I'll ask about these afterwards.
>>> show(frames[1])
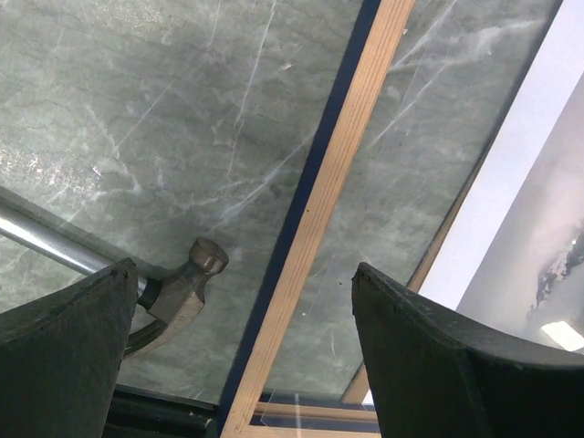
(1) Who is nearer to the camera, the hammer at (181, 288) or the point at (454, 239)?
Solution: hammer at (181, 288)
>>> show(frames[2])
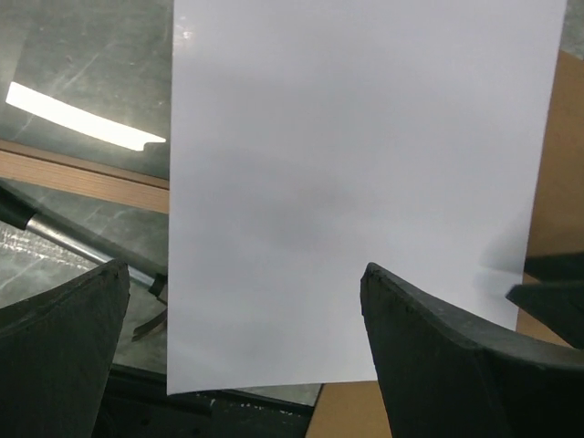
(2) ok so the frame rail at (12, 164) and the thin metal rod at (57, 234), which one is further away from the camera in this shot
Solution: thin metal rod
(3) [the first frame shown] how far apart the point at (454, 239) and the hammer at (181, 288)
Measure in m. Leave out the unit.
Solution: 0.169
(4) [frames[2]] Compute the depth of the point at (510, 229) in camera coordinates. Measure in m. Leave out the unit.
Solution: 0.359
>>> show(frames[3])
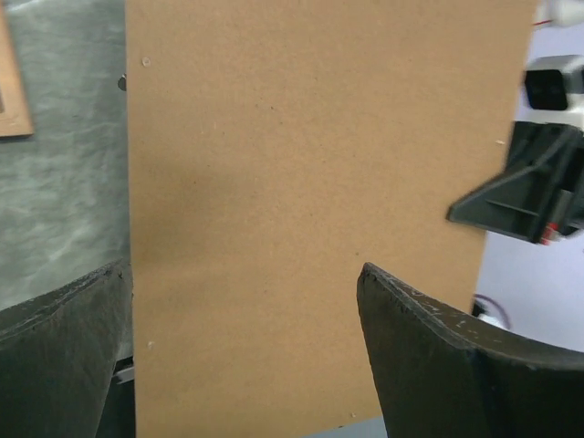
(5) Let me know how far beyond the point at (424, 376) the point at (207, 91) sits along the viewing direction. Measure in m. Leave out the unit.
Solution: 0.135
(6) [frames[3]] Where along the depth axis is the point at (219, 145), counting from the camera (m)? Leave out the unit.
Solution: 0.239
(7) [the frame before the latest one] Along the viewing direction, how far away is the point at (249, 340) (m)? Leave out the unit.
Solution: 0.305
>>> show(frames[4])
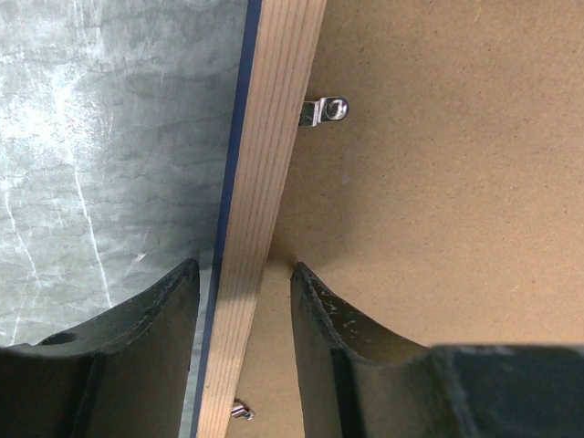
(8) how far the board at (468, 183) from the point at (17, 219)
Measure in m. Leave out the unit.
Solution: 0.155
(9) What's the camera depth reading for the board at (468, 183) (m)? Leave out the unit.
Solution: 0.145
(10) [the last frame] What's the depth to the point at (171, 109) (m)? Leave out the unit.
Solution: 0.114
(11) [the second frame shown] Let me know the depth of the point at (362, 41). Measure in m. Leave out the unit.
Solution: 0.290
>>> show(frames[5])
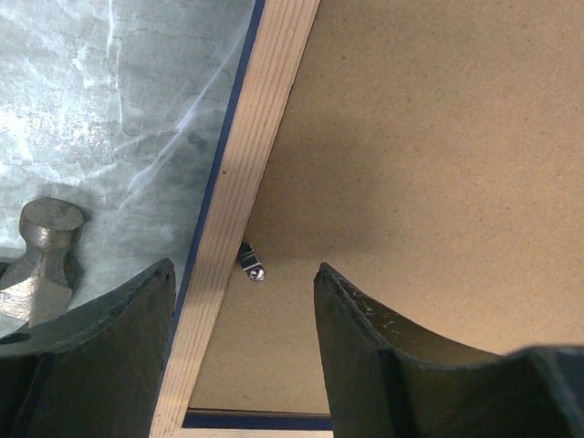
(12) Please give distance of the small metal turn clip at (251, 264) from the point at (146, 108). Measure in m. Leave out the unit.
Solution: 0.073
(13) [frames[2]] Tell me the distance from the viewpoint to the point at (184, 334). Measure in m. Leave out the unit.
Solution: 0.282
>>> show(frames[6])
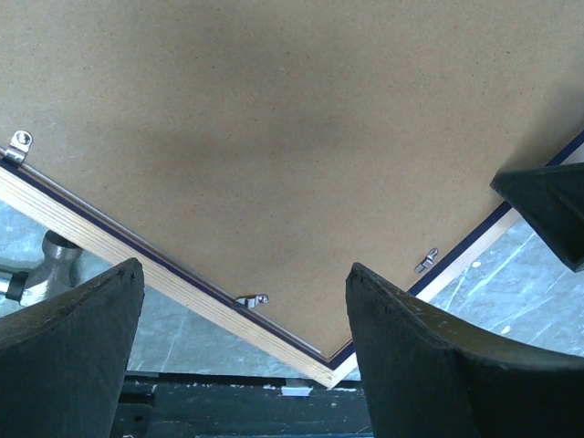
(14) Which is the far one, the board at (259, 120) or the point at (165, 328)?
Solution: point at (165, 328)
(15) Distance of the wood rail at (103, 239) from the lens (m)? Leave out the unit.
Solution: 0.202
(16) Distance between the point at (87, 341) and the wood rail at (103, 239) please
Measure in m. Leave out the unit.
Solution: 0.118
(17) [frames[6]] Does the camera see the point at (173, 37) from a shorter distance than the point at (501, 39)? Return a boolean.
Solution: true
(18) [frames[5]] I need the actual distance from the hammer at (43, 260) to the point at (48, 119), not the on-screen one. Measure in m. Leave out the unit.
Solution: 0.049
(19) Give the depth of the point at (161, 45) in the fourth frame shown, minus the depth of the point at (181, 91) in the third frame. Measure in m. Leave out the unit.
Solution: -0.115
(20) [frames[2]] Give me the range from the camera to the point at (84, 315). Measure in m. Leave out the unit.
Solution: 0.106
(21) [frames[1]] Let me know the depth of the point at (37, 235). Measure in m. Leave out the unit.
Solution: 0.171
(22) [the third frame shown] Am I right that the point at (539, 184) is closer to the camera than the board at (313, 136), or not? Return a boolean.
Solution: false
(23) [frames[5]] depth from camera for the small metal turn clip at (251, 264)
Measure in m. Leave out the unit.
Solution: 0.161
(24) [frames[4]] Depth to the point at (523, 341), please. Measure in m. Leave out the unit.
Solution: 0.215
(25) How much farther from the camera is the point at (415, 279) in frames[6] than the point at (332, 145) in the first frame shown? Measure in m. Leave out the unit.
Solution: 0.104
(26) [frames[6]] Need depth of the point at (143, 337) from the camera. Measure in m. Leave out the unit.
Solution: 0.260
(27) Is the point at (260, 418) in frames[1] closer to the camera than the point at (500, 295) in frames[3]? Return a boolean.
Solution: true
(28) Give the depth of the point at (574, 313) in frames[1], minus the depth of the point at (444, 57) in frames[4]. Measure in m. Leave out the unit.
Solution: 0.198
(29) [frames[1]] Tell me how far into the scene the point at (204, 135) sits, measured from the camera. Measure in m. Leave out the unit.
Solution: 0.188
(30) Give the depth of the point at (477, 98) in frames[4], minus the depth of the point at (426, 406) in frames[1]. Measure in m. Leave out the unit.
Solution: 0.042
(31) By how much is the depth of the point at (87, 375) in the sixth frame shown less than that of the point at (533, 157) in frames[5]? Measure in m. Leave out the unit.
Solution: 0.073
